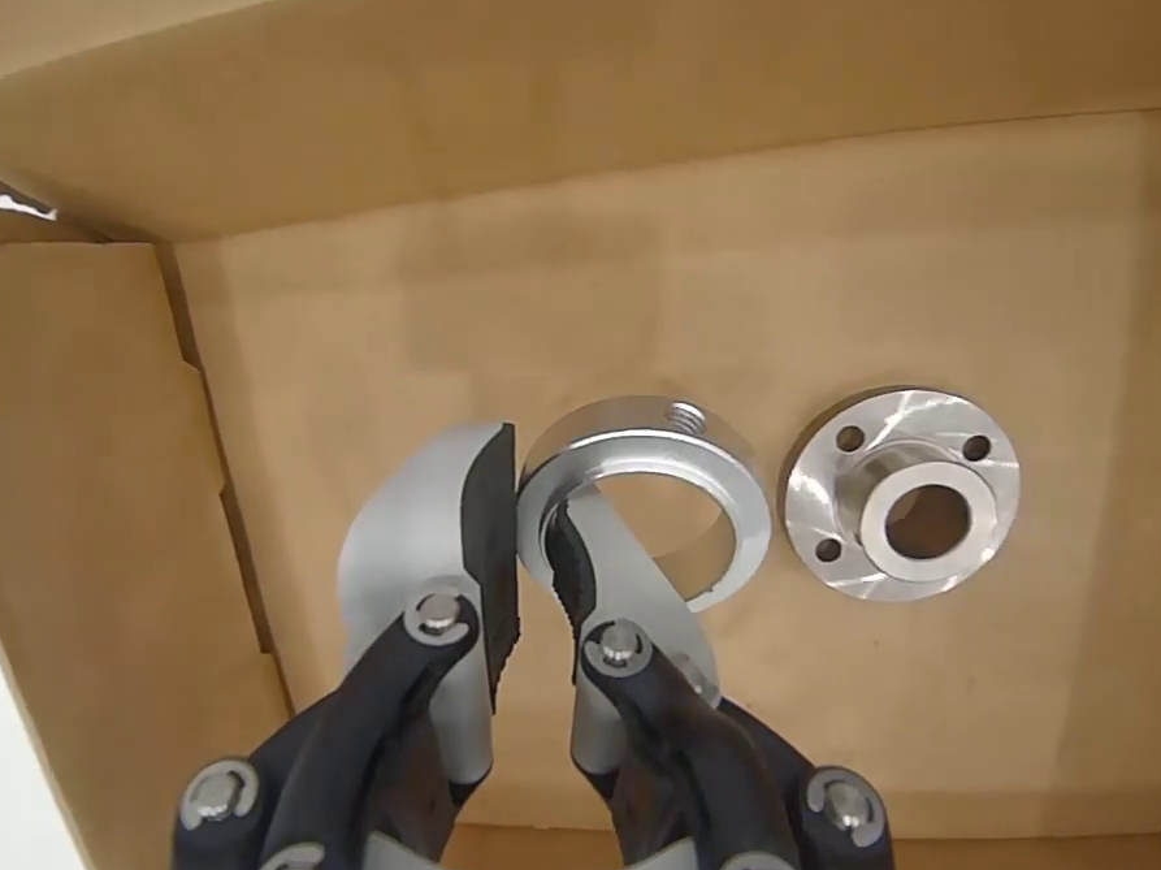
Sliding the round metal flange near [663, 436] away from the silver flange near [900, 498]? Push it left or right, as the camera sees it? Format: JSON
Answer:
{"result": "left"}
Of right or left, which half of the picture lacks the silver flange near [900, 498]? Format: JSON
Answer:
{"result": "left"}
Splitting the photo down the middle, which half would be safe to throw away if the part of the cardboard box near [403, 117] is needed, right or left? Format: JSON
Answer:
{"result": "right"}
